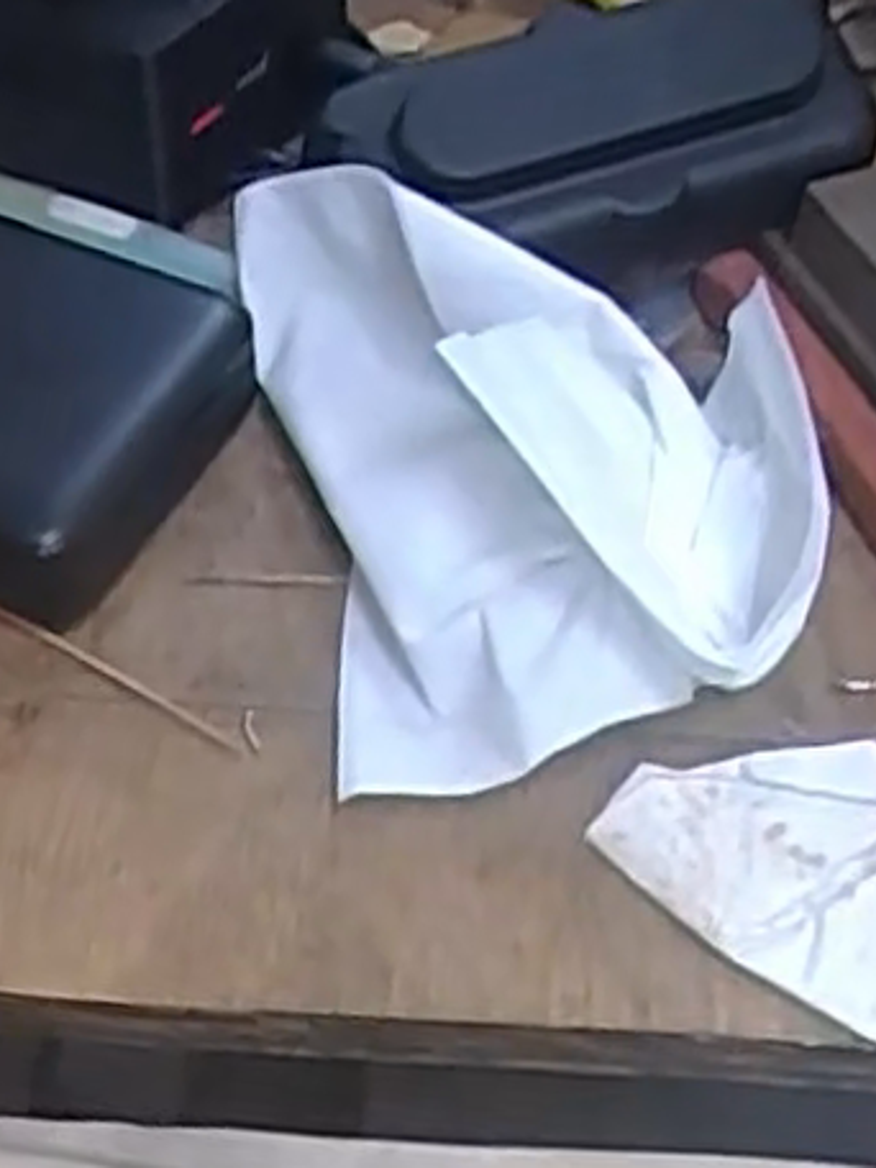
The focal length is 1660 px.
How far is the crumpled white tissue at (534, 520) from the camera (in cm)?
29.3
